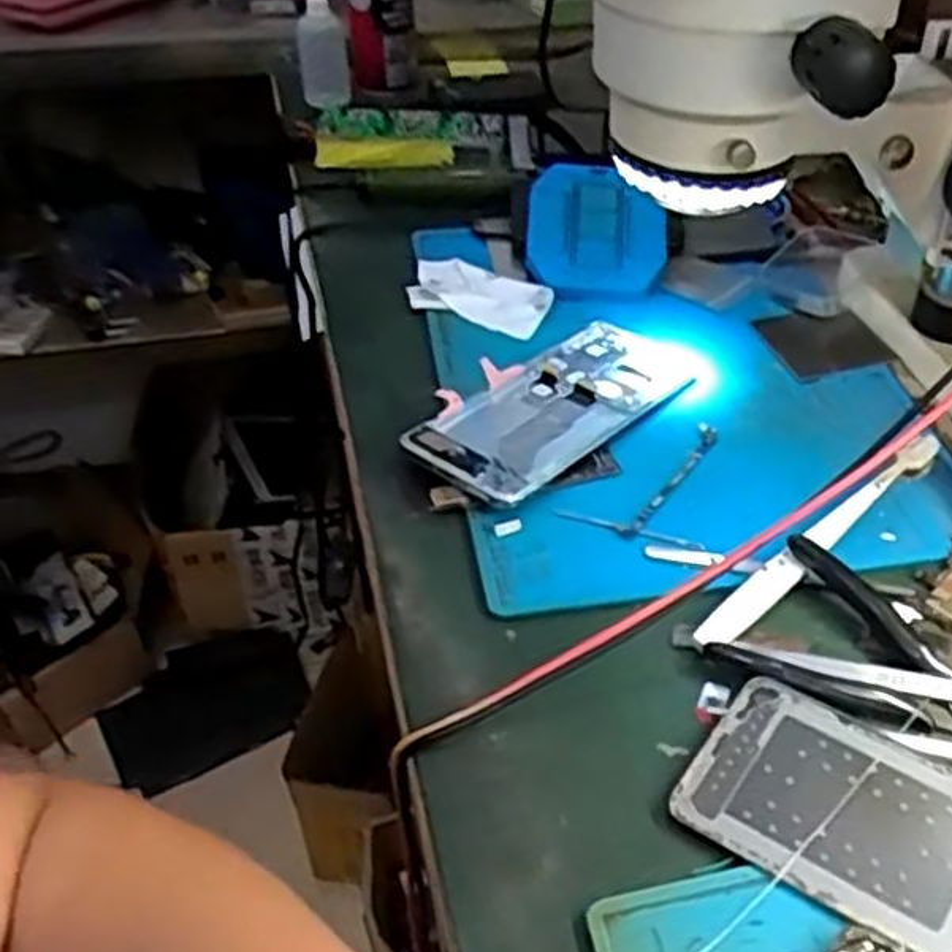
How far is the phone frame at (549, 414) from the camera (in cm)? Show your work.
Opposite edges: (444, 479), (668, 344)
Actual span ≈ 13.8 cm
Span in pixels = √((668 - 444)² + (479 - 344)²) = 262 px
Focal length ≈ 1070 px
Distance = focal length × actual span / span in pixels = 1070 × 13.8 / 262 = 56.4 cm
